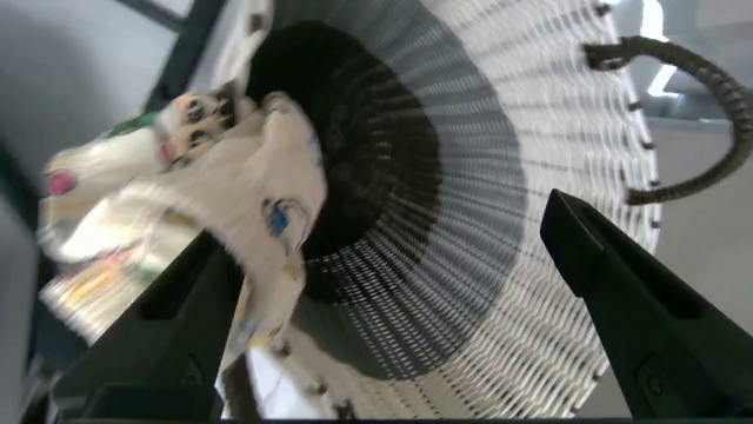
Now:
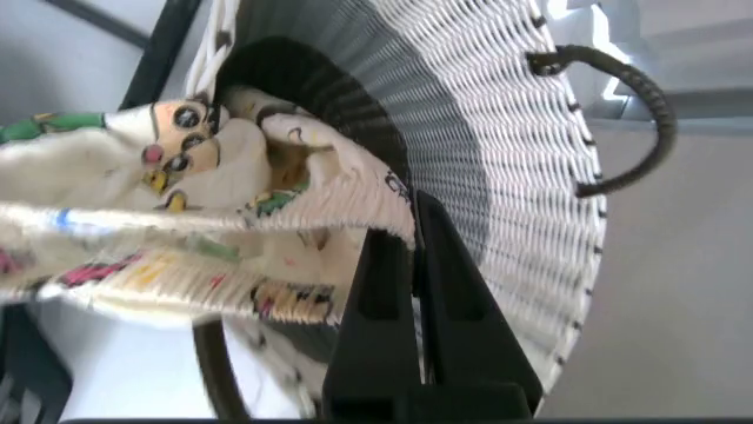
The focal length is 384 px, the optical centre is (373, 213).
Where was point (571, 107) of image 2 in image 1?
[630, 106]
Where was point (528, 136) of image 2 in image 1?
[576, 135]
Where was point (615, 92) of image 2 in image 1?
[667, 88]
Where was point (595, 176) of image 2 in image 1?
[651, 182]
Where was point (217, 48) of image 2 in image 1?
[251, 32]
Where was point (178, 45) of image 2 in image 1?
[209, 28]
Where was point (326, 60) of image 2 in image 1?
[360, 47]
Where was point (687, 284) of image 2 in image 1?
[734, 298]
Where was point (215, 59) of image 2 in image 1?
[249, 43]
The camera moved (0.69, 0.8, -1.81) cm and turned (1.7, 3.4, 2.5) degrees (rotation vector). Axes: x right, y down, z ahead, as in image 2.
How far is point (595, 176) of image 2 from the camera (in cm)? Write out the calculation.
Match in image 1: (651, 182)
Lens distortion: small
Corrected for the turn = (651, 182) rotated by (-1.7, -3.4, -2.5) degrees = (616, 183)
Shift in x = 616 − 595 = 21 px
Pixels from centre = 616 − 373 = 243 px
Depth = (focal length × move right − pixels from centre × move ahead) / shift = (384 × 0.69 − 243 × (-1.81)) / 21 = (264.96 − (-439.83)) / 21 = 704.79 / 21 = 33.6 cm
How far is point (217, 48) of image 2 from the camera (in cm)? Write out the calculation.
Match in image 1: (251, 32)
Lens distortion: small
Corrected for the turn = (251, 32) rotated by (-1.7, -3.4, -2.5) degrees = (220, 48)
Shift in x = 220 − 217 = 3 px, too small to triangulate
Depth ≈ 18.0 cm
